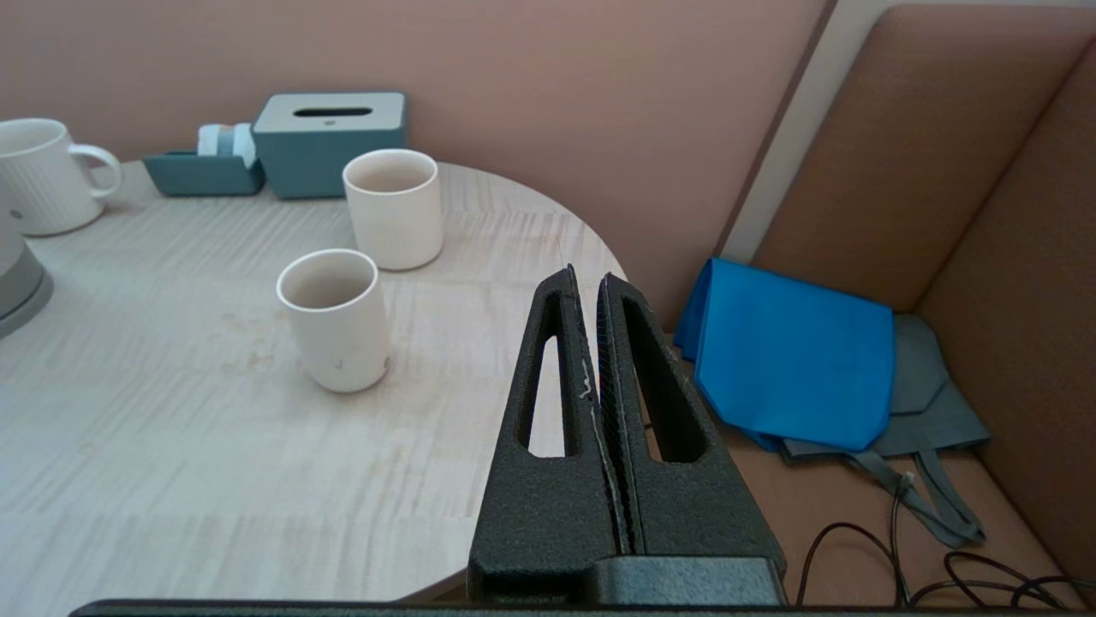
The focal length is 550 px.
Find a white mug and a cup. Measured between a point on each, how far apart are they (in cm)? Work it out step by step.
White mug: pixel (51, 198), depth ≈ 58.4 cm
Cup: pixel (390, 178), depth ≈ 58.9 cm
Difference across the image ≈ 36.5 cm
Depth difference = 58.9 - 58.4 = 0.5 cm
Total distance = √(difference across the image² + depth difference²) = √(36.5² + 0.5²) = 36.5 cm
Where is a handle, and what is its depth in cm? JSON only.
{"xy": [81, 151], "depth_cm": 59.1}
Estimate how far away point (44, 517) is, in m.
0.372
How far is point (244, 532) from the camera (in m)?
0.370
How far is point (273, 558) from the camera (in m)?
0.358
